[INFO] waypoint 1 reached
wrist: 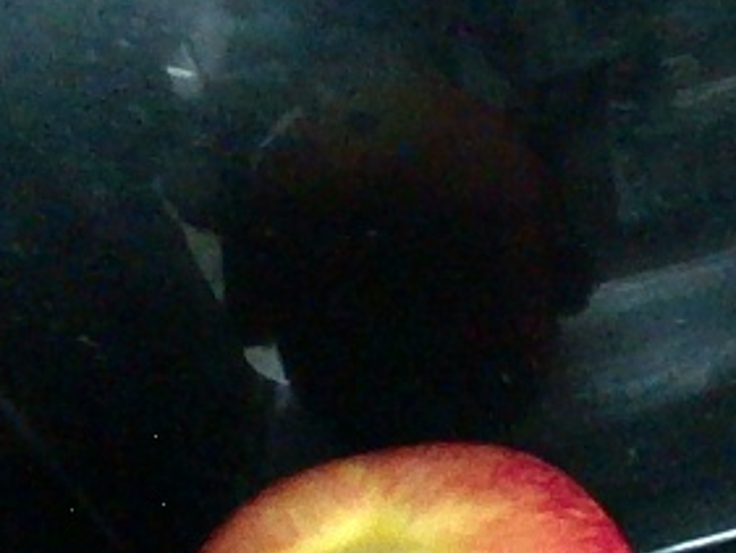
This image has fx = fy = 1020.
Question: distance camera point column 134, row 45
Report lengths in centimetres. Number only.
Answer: 14.1

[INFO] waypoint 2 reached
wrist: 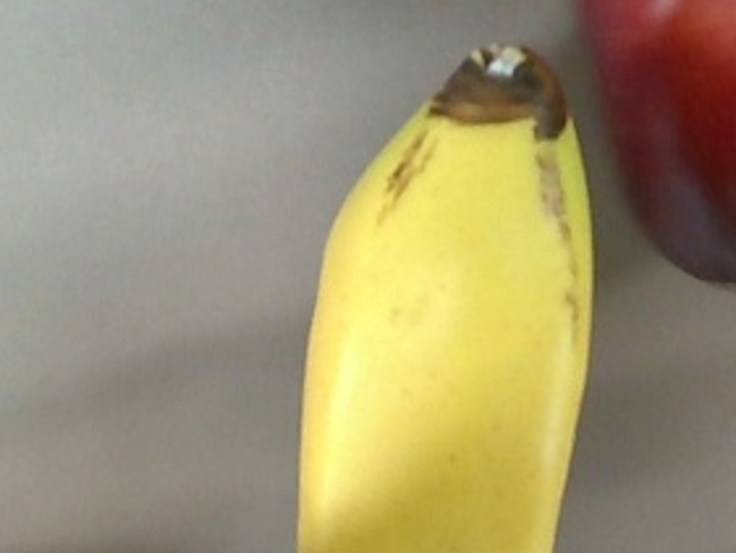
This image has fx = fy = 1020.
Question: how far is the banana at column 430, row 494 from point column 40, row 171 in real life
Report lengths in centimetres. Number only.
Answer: 12.7

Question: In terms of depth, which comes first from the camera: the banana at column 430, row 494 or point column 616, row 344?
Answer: banana at column 430, row 494

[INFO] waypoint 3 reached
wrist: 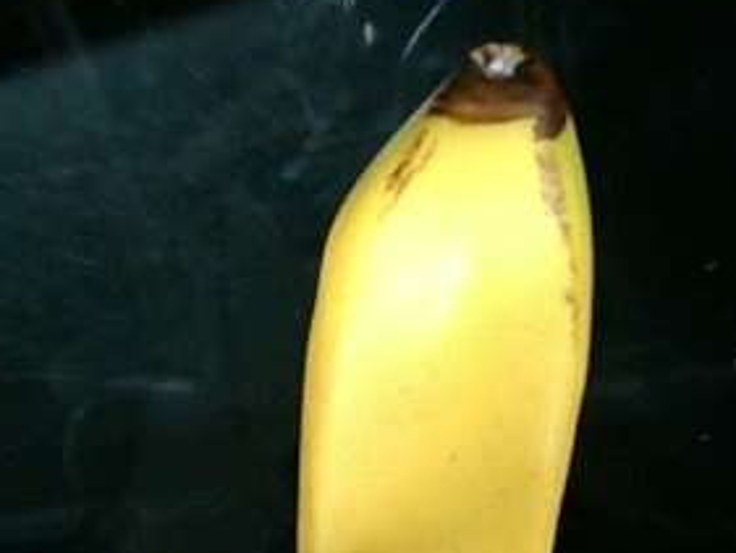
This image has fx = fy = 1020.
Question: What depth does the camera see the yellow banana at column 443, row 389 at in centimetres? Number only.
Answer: 12.4

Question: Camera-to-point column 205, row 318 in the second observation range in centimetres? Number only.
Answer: 22.7

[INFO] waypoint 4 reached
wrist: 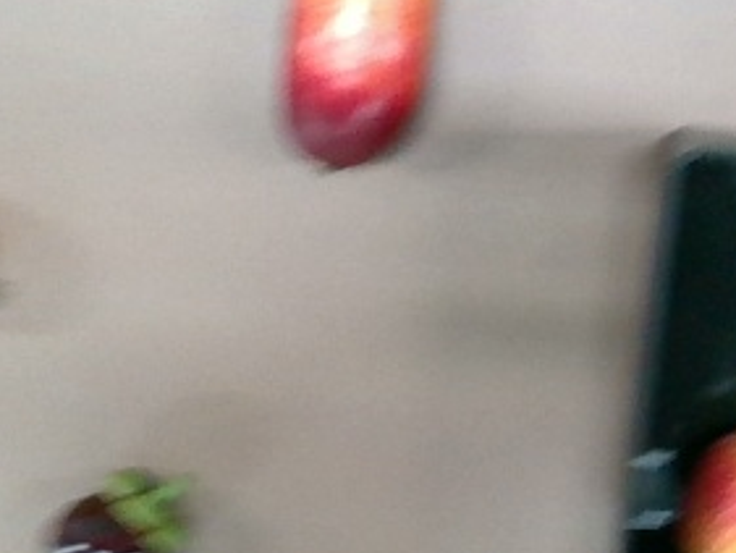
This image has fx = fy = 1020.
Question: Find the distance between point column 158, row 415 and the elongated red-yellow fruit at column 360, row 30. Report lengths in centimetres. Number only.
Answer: 25.3

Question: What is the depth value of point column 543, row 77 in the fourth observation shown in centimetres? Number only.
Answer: 48.5

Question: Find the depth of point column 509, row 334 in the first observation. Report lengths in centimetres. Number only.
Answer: 17.0

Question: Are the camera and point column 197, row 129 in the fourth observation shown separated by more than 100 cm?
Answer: no

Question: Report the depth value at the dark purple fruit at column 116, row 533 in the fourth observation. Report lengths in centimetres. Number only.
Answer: 55.1

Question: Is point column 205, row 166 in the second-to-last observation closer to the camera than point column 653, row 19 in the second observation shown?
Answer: no

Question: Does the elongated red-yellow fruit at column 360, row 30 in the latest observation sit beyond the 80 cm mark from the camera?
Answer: no

